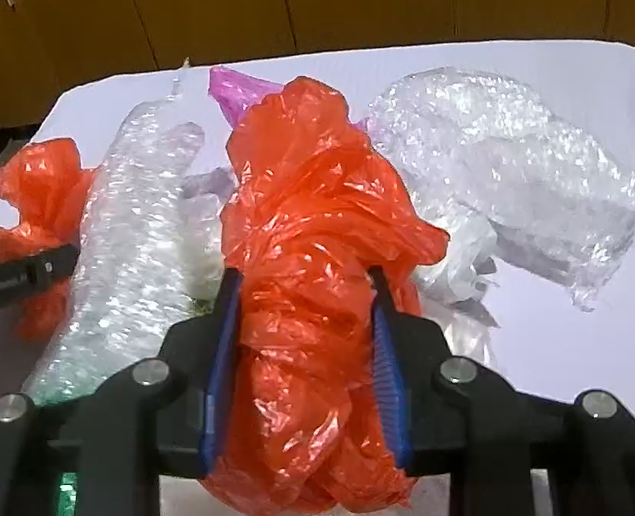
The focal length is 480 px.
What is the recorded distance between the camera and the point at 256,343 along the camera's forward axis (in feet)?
0.35

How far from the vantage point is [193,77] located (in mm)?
422

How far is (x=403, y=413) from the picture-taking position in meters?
0.08

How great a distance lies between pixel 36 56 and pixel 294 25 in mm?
794

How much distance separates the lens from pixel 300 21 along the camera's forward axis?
39.05 inches

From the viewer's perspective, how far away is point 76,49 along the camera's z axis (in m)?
1.10

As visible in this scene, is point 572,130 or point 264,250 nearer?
point 264,250

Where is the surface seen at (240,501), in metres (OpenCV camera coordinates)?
(-0.019, 0.063, 0.110)

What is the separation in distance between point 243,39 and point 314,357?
109.8cm

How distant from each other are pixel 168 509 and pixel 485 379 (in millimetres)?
166

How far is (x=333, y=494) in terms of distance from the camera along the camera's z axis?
11.5cm

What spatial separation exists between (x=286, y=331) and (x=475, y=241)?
12.9 centimetres

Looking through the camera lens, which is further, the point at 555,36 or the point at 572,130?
the point at 555,36

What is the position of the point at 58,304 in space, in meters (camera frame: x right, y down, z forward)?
(-0.142, 0.031, 0.235)

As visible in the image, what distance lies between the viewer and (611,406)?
7.0 cm

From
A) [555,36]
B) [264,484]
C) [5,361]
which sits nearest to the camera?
[264,484]

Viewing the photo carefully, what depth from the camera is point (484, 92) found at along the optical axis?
0.811 feet

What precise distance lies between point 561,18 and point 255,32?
28.72 inches

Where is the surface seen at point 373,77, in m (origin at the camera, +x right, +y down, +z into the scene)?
(0.046, -0.144, 0.362)

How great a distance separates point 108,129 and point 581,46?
426 mm

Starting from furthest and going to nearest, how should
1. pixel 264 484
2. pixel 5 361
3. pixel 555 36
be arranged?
1. pixel 555 36
2. pixel 5 361
3. pixel 264 484

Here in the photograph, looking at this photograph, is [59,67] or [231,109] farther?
[59,67]

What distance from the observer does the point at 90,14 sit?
101.0 cm
